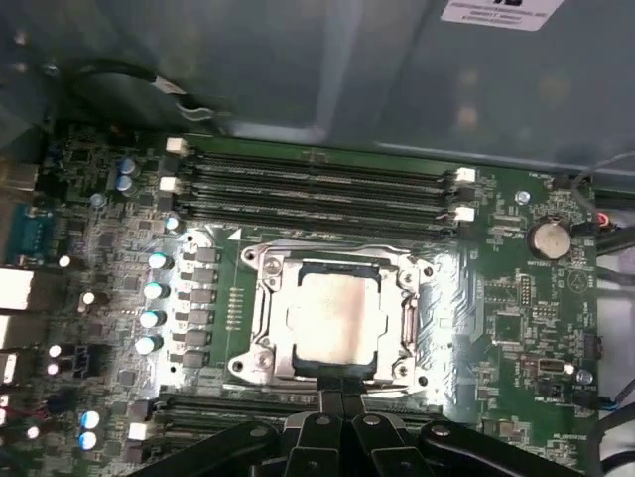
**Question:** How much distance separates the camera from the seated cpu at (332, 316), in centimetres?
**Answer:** 19.8 centimetres

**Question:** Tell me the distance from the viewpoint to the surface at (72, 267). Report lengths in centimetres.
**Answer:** 19.5 centimetres

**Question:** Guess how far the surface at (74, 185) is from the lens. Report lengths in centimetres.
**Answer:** 20.8 centimetres

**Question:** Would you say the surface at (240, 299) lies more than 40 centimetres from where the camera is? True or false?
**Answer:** False

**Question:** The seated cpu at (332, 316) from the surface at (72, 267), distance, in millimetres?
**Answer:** 133 millimetres

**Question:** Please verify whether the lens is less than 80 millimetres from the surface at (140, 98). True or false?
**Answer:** False

